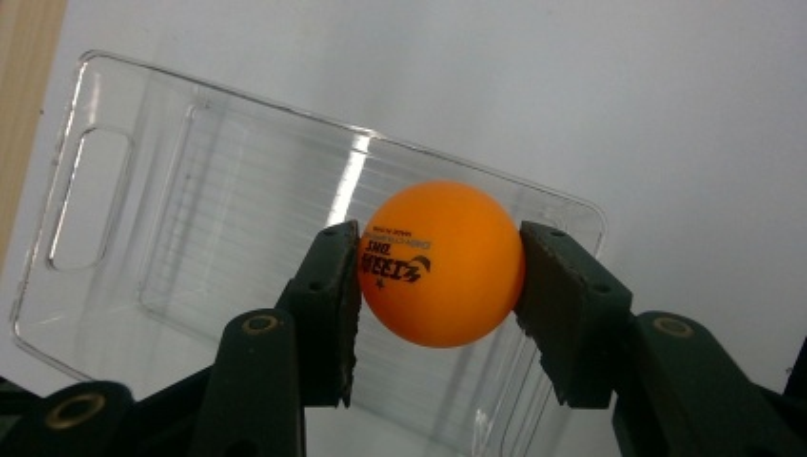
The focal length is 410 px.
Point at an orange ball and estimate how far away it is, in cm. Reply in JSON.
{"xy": [440, 252], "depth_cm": 7.5}
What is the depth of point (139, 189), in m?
0.293
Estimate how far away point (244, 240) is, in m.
0.274
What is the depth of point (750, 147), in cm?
21.1
